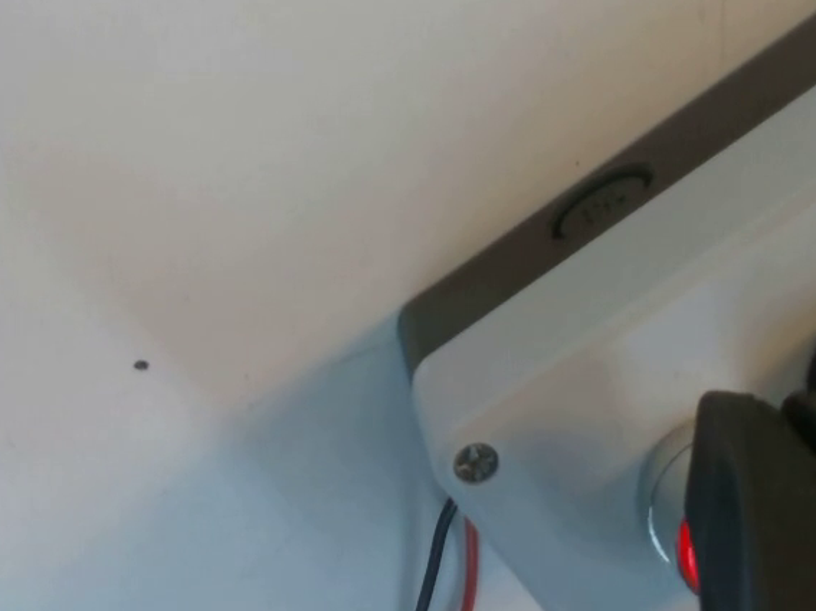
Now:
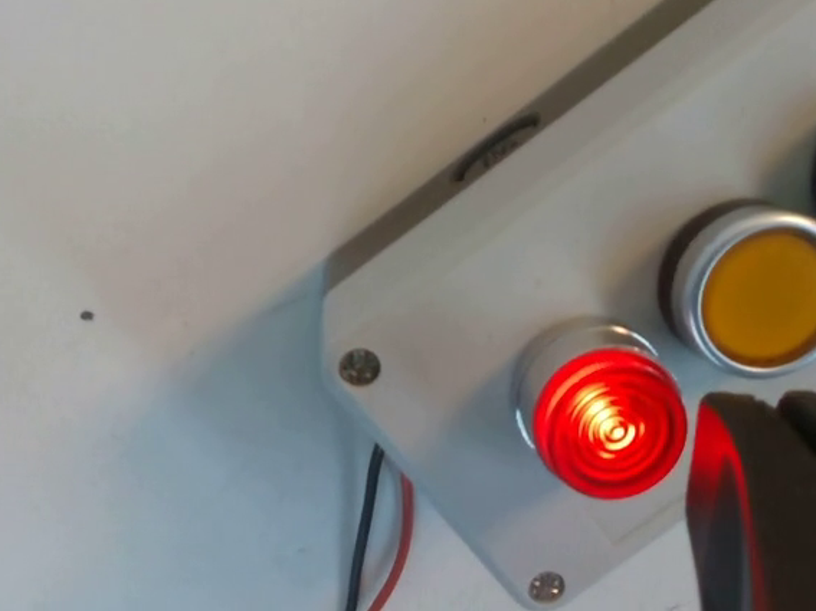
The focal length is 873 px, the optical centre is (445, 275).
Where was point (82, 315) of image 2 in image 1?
[136, 365]
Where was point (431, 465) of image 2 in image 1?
[546, 569]
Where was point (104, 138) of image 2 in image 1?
[167, 175]
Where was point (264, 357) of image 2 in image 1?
[329, 411]
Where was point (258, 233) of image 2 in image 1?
[329, 280]
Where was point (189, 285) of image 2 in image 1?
[252, 334]
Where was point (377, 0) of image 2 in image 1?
[470, 33]
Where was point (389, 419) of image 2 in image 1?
[503, 519]
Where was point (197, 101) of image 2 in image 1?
[270, 137]
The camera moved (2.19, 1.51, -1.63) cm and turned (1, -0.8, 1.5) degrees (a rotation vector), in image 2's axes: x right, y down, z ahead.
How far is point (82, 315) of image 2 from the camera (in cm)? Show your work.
Same point in image 1: (136, 365)
Lens distortion: small
With the camera's turn undone = (136, 365) rotated by (-1, 0.8, -1.5) degrees = (152, 388)
Parallax in y = 388 - 315 = 73 px
Pixels from centre = 388 - 275 = 113 px
Depth = (focal length * move down - pixels from centre * move ahead) / parallax = (873 * 1.51 - 113 * (-1.63)) / 73 = (1318.23 - (-184.19)) / 73 = 1502.42 / 73 = 20.6 cm
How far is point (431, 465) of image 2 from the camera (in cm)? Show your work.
Same point in image 1: (546, 569)
Lens distortion: small
With the camera's turn undone = (546, 569) rotated by (-1, 0.8, -1.5) degrees = (567, 584)
Parallax in x = 567 - 431 = 136 px
Pixels from centre = 567 - 445 = 122 px
Depth = (focal length * move right - pixels from centre * move ahead) / parallax = (873 * 2.19 - 122 * (-1.63)) / 136 = (1911.87 - (-198.86)) / 136 = 2110.73 / 136 = 15.5 cm
